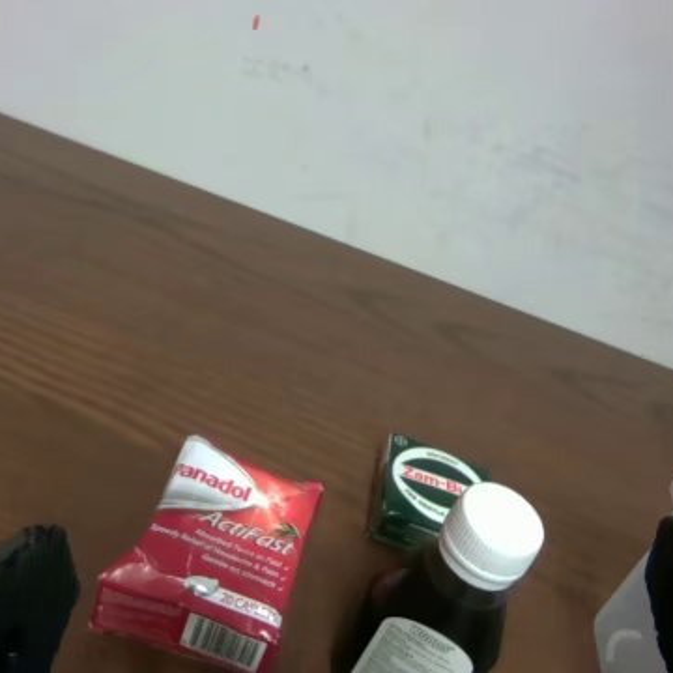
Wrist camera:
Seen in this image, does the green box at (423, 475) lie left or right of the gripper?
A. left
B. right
B.
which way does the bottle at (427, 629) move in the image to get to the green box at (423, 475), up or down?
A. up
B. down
A.
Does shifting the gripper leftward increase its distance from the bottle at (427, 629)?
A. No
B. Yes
B.
